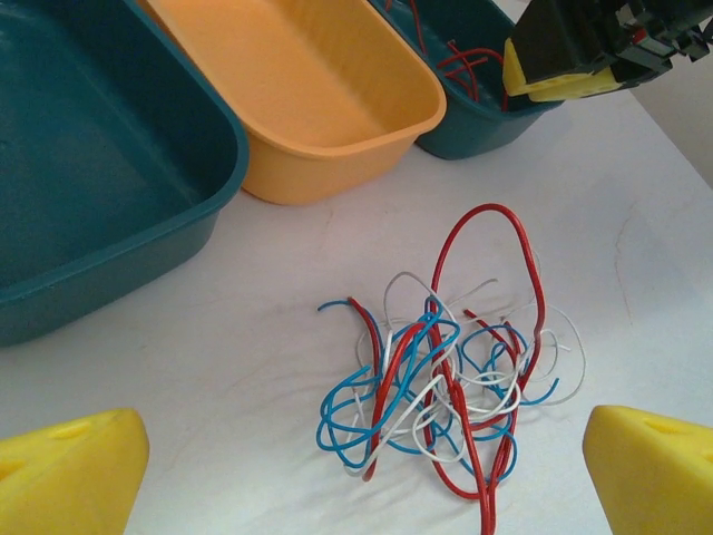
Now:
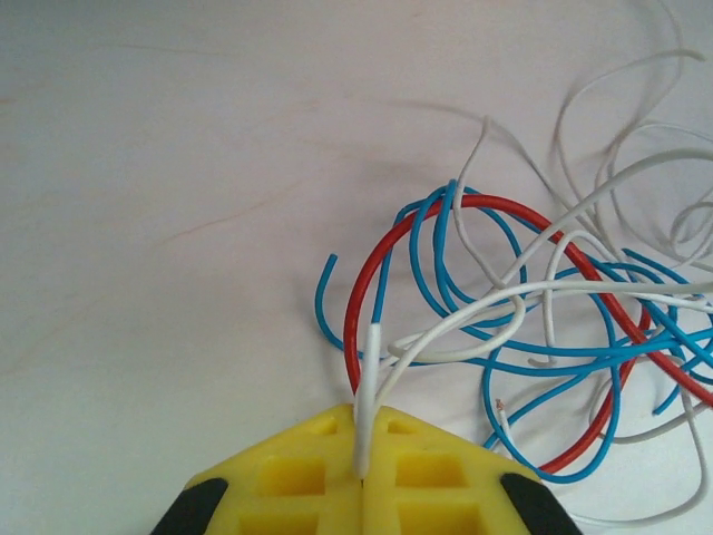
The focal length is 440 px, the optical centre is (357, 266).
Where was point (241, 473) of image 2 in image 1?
on the gripper
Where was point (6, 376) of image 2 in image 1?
[165, 472]
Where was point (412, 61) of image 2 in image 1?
[320, 271]
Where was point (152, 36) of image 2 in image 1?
[195, 299]
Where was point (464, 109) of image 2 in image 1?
[353, 286]
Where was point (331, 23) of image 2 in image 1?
[275, 266]
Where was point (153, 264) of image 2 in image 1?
[218, 405]
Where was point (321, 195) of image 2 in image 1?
[290, 351]
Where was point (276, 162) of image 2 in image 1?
[264, 341]
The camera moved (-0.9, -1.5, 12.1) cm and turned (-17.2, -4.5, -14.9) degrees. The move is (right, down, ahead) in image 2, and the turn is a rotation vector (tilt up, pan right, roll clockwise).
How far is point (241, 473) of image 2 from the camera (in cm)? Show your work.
Match in image 1: it moves with the camera, so can't triangulate
Depth by eye ≈ 6.5 cm
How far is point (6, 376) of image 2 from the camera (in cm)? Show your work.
Match in image 1: (165, 472)
Lens distortion: small
Without the rotation = (165, 472) rotated by (17.2, 4.5, 14.9) degrees = (191, 280)
Parallax in x = 191 - 6 = 185 px
Pixels from centre = 191 - 357 = -166 px
Depth = (focal length * move right - pixels from centre * move ahead) / parallax = (440 * (-0.9) - (-166) * 12.1) / 185 = (-396 - (-2008.6)) / 185 = 1612.6 / 185 = 8.7 cm
